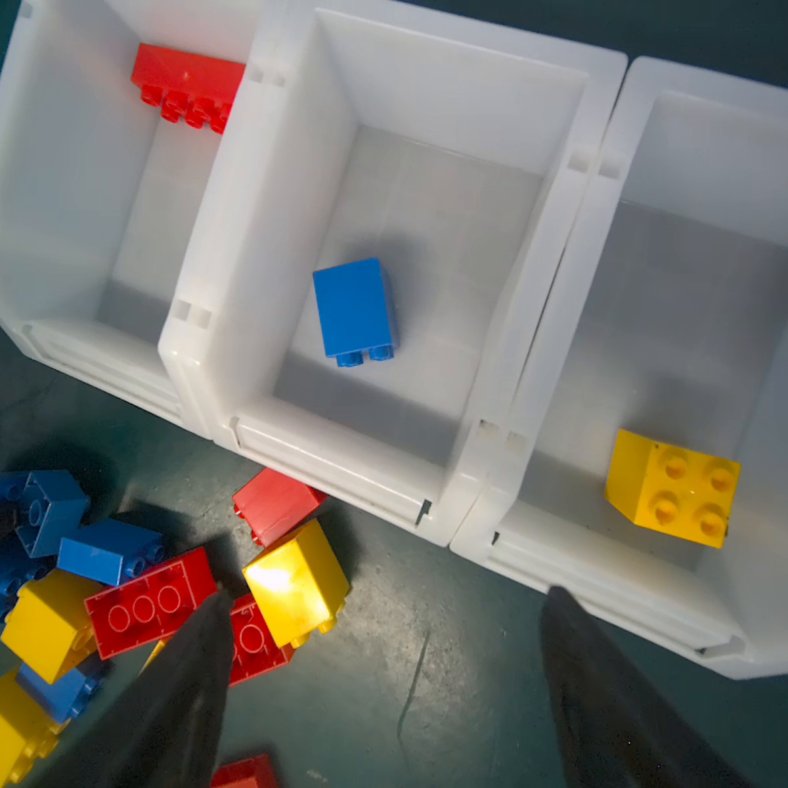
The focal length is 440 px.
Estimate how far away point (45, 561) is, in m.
0.266
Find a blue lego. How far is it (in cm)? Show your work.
Position in the image: (354, 291)
Edges: (320, 318), (392, 307)
Size in the image = sqrt((392 - 320)^2 + (318 - 307)^2) = 73 px
True size: about 3.4 cm
Distance from the camera = focal length * true size / size in the image = 440 * 3.4 / 73 = 20.5 cm
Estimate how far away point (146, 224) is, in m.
0.259
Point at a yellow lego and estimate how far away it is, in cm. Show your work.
Position in the image: (669, 485)
Edges: (658, 530), (682, 448)
Size in the image = sqrt((682 - 658)^2 + (530 - 448)^2) = 85 px
True size: about 3.1 cm
Distance from the camera = focal length * true size / size in the image = 440 * 3.1 / 85 = 16.0 cm
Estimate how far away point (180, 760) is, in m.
0.077
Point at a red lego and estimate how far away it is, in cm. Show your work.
Position in the image: (139, 614)
Edges: (94, 633), (213, 578)
Size in the image = sqrt((213 - 94)^2 + (633 - 578)^2) = 131 px
True size: about 6.8 cm
Distance from the camera = focal length * true size / size in the image = 440 * 6.8 / 131 = 22.8 cm
